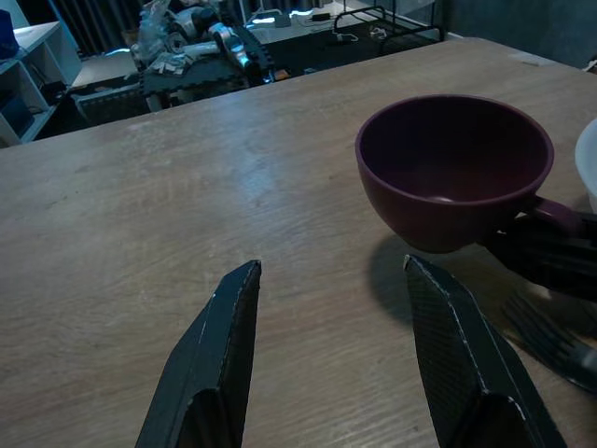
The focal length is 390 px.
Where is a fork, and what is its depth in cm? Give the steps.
Location: (548, 336)
Endpoints: (541, 362), (564, 329)
Span in the image = sqrt((564 - 541)^2 + (362 - 329)^2) = 40 px
True span ≈ 1.9 cm
Depth = focal length * true span / span in the image = 390 * 1.9 / 40 = 18.5 cm
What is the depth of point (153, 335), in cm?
22.0
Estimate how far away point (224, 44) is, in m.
1.734
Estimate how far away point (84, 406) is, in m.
0.194
